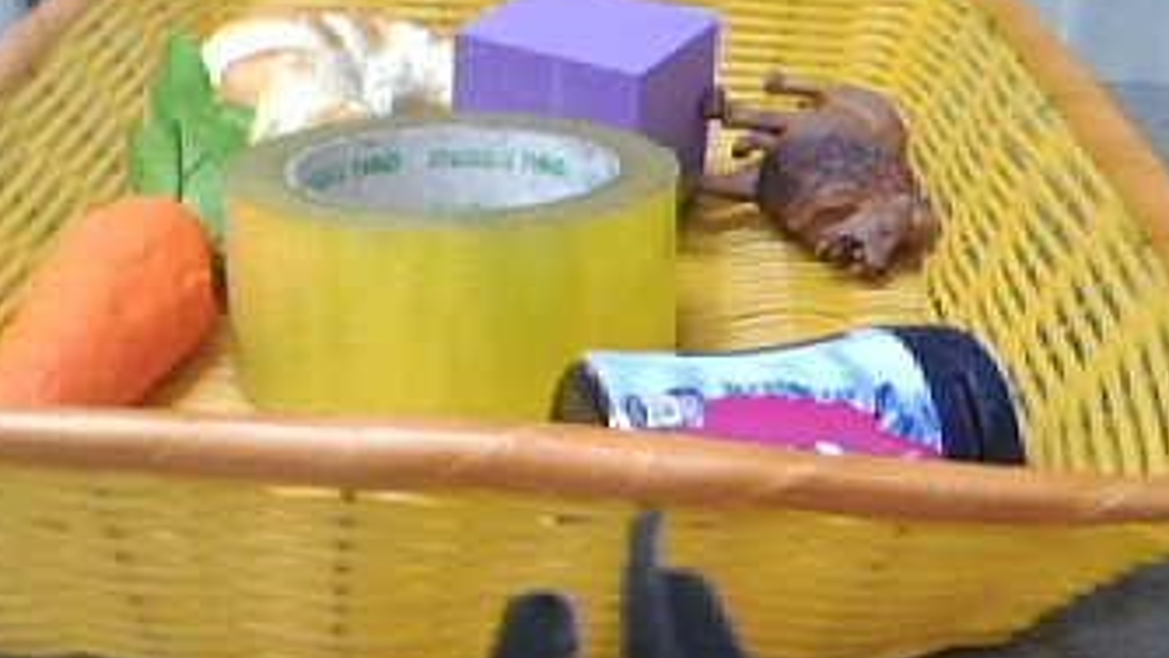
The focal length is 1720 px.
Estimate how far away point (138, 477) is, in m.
0.26
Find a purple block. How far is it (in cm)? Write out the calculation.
Position in the image: (565, 50)
Endpoints: (461, 33), (705, 94)
Size in pixels = √((705 - 461)² + (94 - 33)²) = 252 px
True size ≈ 7.5 cm
Distance from the camera = focal length × true size / size in pixels = 1720 × 7.5 / 252 = 51.2 cm
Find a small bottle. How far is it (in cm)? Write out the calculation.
Position in the image: (929, 390)
Endpoints: (574, 363), (1011, 398)
Size in pixels = √((1011 - 574)² + (398 - 363)²) = 438 px
True size ≈ 8.0 cm
Distance from the camera = focal length × true size / size in pixels = 1720 × 8.0 / 438 = 31.4 cm
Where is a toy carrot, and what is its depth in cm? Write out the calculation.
Position in the image: (120, 295)
Endpoints: (75, 218), (214, 300)
Size in pixels = √((214 - 75)² + (300 - 218)²) = 161 px
True size ≈ 3.8 cm
Distance from the camera = focal length × true size / size in pixels = 1720 × 3.8 / 161 = 40.6 cm
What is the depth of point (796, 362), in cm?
31.2
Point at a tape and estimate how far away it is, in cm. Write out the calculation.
Position in the image: (418, 260)
Endpoints: (224, 258), (672, 269)
Size in pixels = √((672 - 224)² + (269 - 258)²) = 448 px
True size ≈ 10.3 cm
Distance from the camera = focal length × true size / size in pixels = 1720 × 10.3 / 448 = 39.5 cm
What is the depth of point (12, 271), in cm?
42.1
